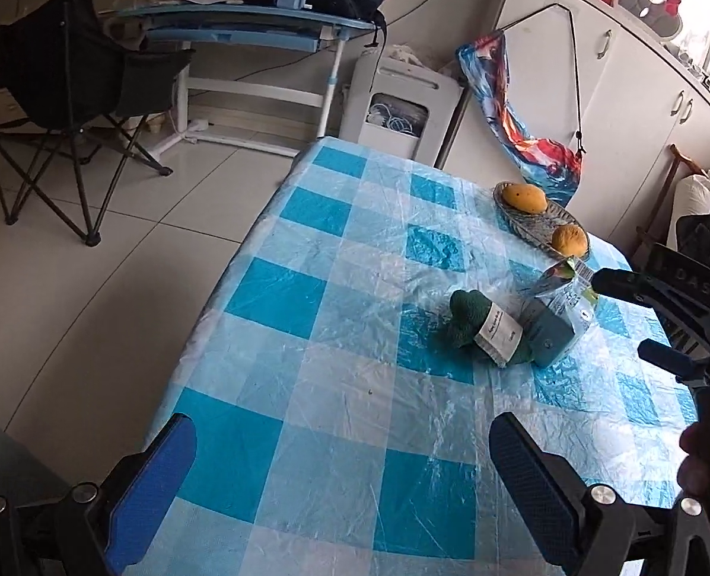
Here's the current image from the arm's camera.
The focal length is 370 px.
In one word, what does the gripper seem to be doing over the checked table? Reaching
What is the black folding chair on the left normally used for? It is normally used for sitting on, and it can be folded up to carry or store.
Which has more distance from the camera: pixel x=602, y=122 or pixel x=363, y=440? pixel x=602, y=122
What is the depth value of the carton at pixel x=559, y=315 (inches)? roughly 8.9 inches
Is pixel x=637, y=180 at less than 20 inches from the camera? (Y/N) N
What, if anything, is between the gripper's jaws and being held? Nothing is being held
Would pixel x=363, y=29 be more than 20 inches from the camera in this shot? (Y/N) Y
